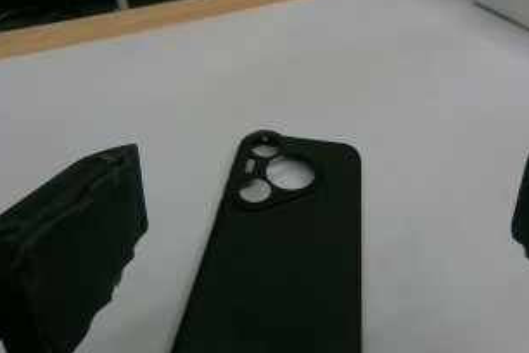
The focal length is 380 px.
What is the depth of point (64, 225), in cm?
6.4
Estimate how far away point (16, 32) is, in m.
0.38
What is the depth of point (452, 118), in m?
0.29
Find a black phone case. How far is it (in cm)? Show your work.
Pixel: (291, 251)
Opposite edges: (208, 242), (360, 242)
Apparent size = 360 - 208 = 152 px
Real size ≈ 7.7 cm
Depth = focal length · real size / apparent size = 380 · 7.7 / 152 = 19.2 cm
